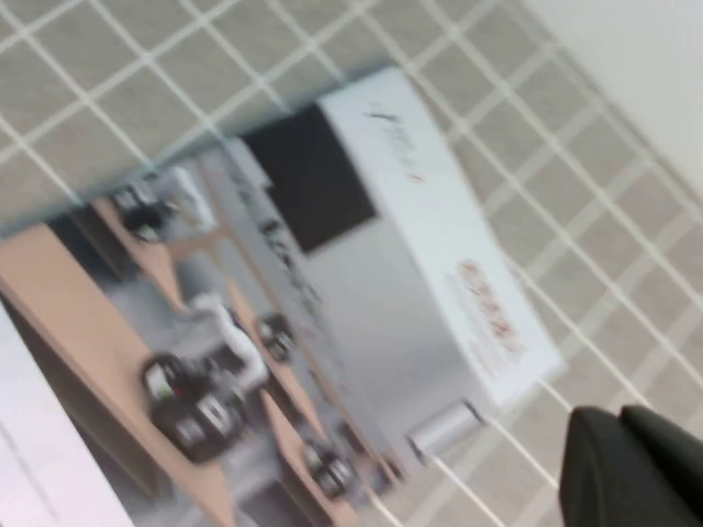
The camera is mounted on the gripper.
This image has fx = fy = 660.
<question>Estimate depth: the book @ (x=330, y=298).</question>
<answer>~14.0 in.</answer>
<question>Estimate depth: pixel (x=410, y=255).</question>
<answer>~14.7 in.</answer>
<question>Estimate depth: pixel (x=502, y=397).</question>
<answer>~15.0 in.</answer>
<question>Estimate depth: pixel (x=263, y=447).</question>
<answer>~13.2 in.</answer>
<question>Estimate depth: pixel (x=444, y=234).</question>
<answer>~15.0 in.</answer>
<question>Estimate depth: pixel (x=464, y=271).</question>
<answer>~15.1 in.</answer>
